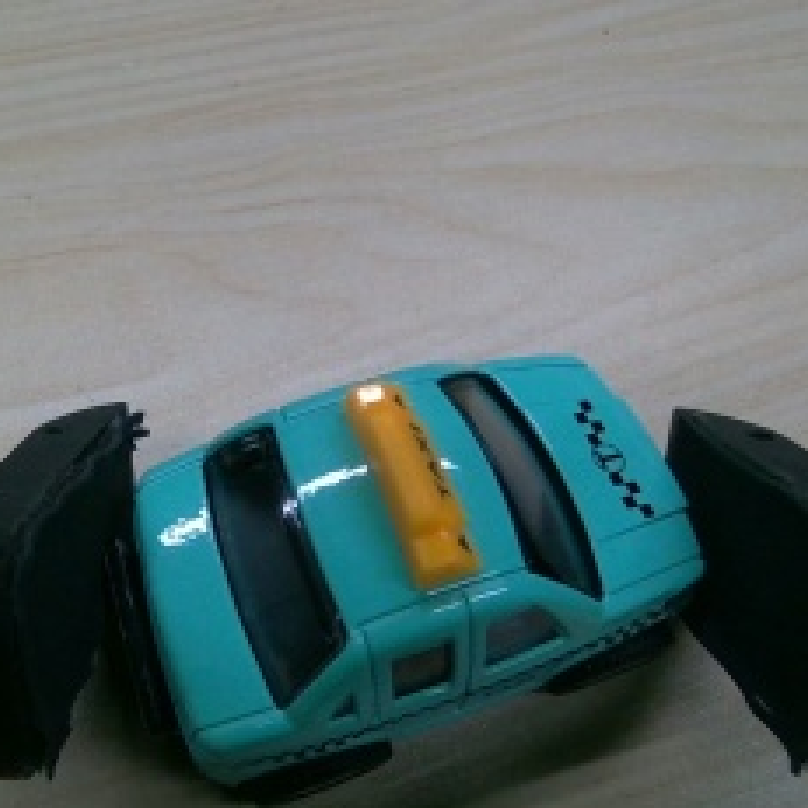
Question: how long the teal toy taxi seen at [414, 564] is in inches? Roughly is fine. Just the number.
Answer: 2

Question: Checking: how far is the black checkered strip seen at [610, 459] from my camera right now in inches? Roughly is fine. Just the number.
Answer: 3

